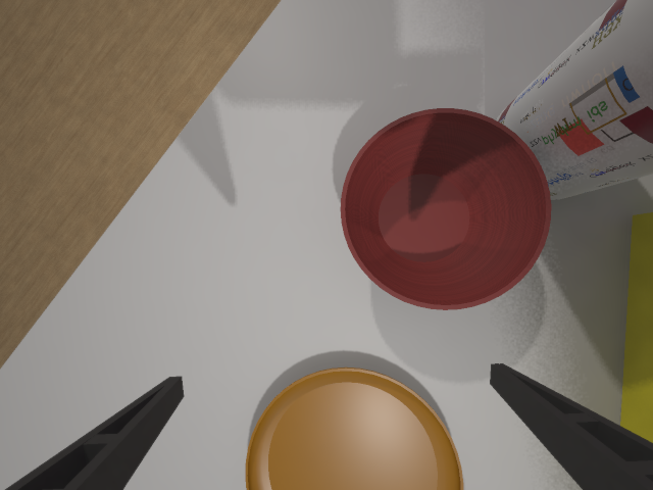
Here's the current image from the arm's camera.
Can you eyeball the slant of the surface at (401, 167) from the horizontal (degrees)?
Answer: about 55°
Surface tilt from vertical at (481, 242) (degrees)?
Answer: about 35°
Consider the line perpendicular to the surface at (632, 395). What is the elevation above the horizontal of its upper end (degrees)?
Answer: about 0°
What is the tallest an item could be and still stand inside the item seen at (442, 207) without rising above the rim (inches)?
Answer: about 1.4 inches
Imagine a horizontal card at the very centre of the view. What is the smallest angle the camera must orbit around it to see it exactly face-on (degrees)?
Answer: about 6°
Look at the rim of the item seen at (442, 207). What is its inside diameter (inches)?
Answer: about 4.0 inches
